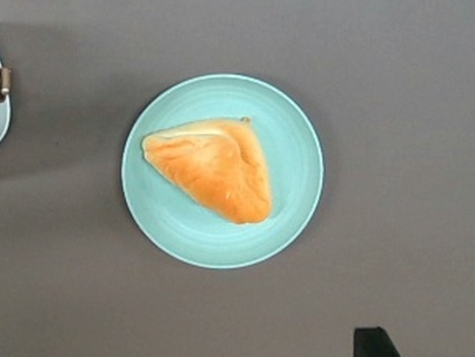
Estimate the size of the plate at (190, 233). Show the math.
Physical span ≈ 20.1 cm
Edge pixels: (122, 171), (323, 171)
Span in pixels = 323 - 122 = 201 px
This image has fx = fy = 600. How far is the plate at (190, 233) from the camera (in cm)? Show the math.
Depth = focal length × physical span / span in pixels = 600 × 20.1 / 201 = 60.0 cm
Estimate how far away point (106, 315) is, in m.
0.644
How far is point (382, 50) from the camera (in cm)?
60.2
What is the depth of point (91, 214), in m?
0.624
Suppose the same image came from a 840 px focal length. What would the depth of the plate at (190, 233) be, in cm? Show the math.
Depth = focal length × physical span / span in pixels = 840 × 20.1 / 201 = 84.0 cm
